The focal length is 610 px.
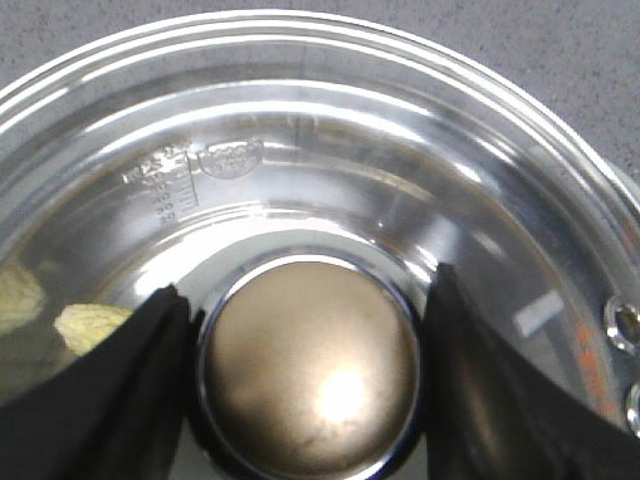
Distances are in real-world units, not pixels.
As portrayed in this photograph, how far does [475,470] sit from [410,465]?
2.4cm

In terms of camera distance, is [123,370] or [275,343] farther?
[275,343]

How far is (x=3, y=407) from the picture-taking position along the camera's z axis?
0.249ft

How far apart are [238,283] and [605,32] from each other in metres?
0.431

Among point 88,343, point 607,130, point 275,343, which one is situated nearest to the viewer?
point 275,343

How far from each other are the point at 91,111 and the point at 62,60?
2.1 cm

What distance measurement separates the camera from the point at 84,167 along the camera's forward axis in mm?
217

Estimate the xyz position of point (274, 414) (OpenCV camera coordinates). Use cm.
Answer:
(-0.8, 2.9, 10.6)

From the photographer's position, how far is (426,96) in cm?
21.2

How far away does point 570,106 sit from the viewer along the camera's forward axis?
412 millimetres

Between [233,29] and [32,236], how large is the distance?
0.101m

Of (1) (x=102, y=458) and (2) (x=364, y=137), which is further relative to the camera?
(2) (x=364, y=137)

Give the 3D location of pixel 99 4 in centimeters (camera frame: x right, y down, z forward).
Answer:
(-15.3, -16.4, 42.2)

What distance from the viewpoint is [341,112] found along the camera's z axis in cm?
22.4

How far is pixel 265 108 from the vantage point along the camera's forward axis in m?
0.224

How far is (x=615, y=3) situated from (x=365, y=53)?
0.349m

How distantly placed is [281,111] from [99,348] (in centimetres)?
14.7

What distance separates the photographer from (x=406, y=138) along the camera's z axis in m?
0.226

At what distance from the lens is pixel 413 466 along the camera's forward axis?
0.116 meters

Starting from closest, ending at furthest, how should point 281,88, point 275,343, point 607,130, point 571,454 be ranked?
point 571,454 < point 275,343 < point 281,88 < point 607,130

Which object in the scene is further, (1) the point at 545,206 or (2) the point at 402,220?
(2) the point at 402,220

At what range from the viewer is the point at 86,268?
0.241 meters

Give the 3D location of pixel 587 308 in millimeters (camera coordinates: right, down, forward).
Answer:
(90, 23, 210)
